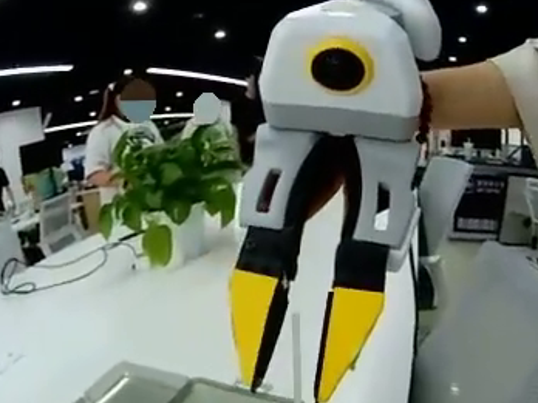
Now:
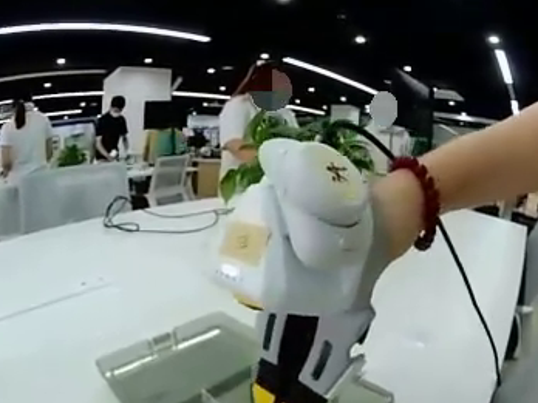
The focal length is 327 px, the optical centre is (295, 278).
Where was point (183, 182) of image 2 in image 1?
[71, 221]
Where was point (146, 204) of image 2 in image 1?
[40, 255]
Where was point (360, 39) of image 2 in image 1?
[220, 34]
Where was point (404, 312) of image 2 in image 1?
[304, 304]
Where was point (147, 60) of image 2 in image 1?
[15, 103]
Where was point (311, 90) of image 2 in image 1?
[179, 94]
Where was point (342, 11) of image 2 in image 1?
[199, 10]
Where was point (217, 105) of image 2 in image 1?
[88, 133]
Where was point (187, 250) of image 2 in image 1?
[84, 298]
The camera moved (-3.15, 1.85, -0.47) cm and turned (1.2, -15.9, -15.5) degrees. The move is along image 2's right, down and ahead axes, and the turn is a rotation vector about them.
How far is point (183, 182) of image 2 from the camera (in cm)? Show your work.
Same point in image 1: (71, 221)
Lens distortion: too large to triangulate
Estimated depth ~ 298.3 cm
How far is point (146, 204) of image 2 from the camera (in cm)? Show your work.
Same point in image 1: (40, 255)
Lens distortion: too large to triangulate
Estimated depth ~ 273.9 cm
